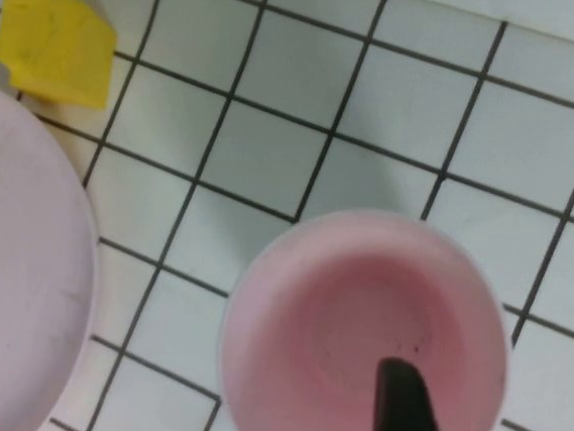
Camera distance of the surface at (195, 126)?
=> 307 millimeters
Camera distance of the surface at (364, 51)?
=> 299 millimeters
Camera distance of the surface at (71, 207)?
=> 315 millimeters
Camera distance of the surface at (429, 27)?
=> 296 millimeters
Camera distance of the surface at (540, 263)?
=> 275 millimeters
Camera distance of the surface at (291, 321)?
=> 287 millimeters
